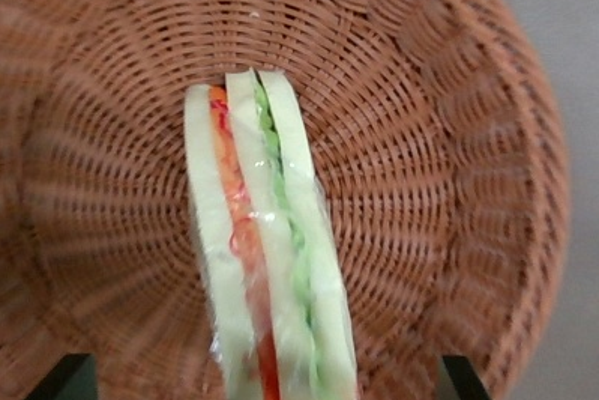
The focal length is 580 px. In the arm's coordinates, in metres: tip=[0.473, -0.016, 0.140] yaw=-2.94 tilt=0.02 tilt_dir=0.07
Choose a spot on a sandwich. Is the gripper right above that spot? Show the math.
Sandwich: at (267, 254)
Going straight down, the gripper lands at: (282, 302)
Gap right in the image ≈ -0.006 m
Gap up in the image ≈ 0.016 m
Image right, in the arm's axes = (cos(yaw), sin(yaw)) = (cos(-2.94), sin(-2.94)) = (-0.980, -0.200)
Image up, in the arm's axes = (-sin(yaw), cos(yaw)) = (0.200, -0.980)
Move = gap right × image right + gap up × image up = -0.006 × (-0.980, -0.200) + 0.016 × (0.200, -0.980) = (0.009, -0.014) m
Goal = tip + move = (0.473, -0.016) + (0.009, -0.014) = (0.482, -0.030) m
Distance to move = √(0.009² + (-0.014)²) = 0.017 m
Lined up (within 0.02 m)? 0.017 < 0.02, so yes
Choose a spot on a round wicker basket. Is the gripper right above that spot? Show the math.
Round wicker basket: at (461, 80)
Going straight down, the gripper lands at: (282, 302)
Gap right in the image ≈ 0.075 m
Gap up in the image ≈ 0.079 m
Image right, in the arm's axes = (cos(yaw), sin(yaw)) = (cos(-2.94), sin(-2.94)) = (-0.980, -0.200)
Image up, in the arm's axes = (-sin(yaw), cos(yaw)) = (0.200, -0.980)
Move = gap right × image right + gap up × image up = 0.075 × (-0.980, -0.200) + 0.079 × (0.200, -0.980) = (-0.058, -0.092) m
Goal = tip + move = (0.473, -0.016) + (-0.058, -0.092) = (0.415, -0.108) m
Distance to move = √((-0.058)² + (-0.092)²) = 0.109 m
Lined up (within 0.02 m)? 0.109 ≥ 0.02, so no
